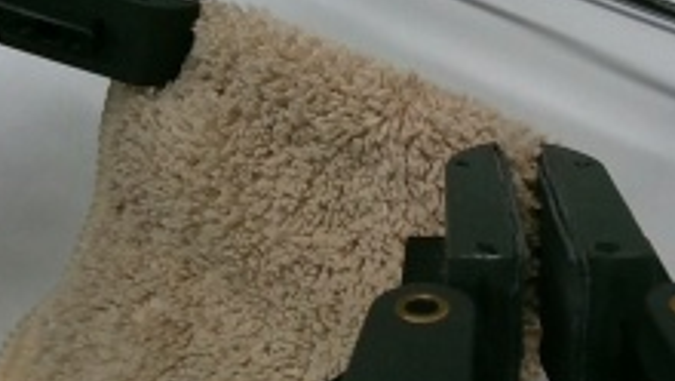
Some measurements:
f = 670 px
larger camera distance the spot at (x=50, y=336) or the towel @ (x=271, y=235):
the spot at (x=50, y=336)
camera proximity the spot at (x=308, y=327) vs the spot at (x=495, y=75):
the spot at (x=308, y=327)
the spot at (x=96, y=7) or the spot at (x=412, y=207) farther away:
the spot at (x=96, y=7)
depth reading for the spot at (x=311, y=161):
13 cm
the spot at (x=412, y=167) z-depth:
11 cm
